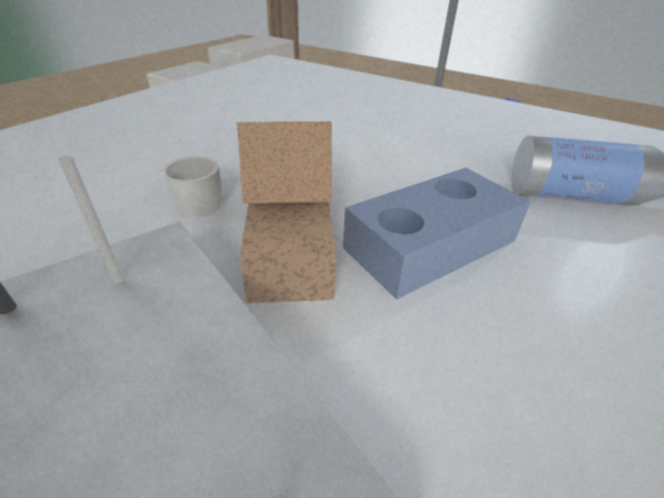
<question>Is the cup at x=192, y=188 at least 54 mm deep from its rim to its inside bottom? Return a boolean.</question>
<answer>False</answer>
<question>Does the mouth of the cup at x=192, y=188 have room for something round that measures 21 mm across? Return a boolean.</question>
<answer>True</answer>
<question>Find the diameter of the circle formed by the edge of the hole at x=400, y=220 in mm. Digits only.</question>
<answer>32</answer>
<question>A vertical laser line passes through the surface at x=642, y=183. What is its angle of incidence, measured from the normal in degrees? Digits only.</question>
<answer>78</answer>
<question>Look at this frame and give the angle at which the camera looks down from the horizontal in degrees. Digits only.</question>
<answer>39</answer>
